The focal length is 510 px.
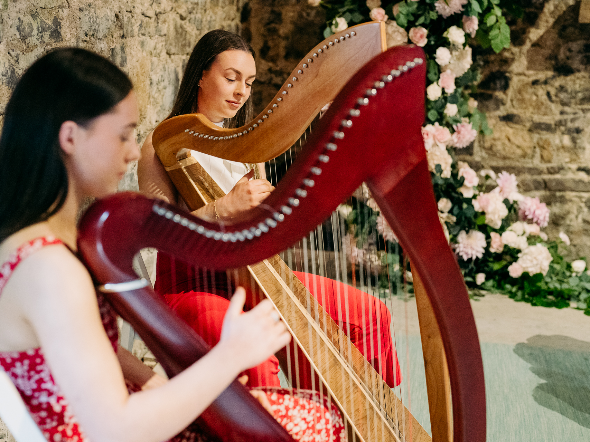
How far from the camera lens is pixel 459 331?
806mm

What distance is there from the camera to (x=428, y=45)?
3.00 meters

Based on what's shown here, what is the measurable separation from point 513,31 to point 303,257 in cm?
188

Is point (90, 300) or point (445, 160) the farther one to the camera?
point (445, 160)

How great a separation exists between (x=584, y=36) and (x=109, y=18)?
2.69 metres

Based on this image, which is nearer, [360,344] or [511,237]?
[360,344]

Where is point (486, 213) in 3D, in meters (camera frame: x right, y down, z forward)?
(1.14, -0.04, 3.08)

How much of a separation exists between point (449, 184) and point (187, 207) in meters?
2.08

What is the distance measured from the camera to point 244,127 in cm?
109

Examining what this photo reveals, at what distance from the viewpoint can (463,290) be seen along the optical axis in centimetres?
79

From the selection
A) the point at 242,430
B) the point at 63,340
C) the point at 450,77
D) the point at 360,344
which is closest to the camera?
the point at 63,340

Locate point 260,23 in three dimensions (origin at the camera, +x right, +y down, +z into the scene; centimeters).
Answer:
(-23, -132, 339)

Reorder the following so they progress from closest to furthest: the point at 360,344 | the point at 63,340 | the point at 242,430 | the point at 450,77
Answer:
the point at 63,340 → the point at 242,430 → the point at 360,344 → the point at 450,77

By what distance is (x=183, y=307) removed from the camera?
1.27 meters

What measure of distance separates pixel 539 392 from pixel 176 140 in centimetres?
177

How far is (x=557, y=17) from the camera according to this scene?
3.07 meters

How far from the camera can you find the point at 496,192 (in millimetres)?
3127

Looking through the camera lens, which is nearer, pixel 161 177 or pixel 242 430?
pixel 242 430

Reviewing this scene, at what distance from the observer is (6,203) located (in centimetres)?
76

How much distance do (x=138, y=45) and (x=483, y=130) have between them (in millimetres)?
2105

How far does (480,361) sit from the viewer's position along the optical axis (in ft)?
2.74

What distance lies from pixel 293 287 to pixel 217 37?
845mm

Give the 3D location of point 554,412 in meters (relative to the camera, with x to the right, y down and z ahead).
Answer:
(0.99, 0.73, 1.96)
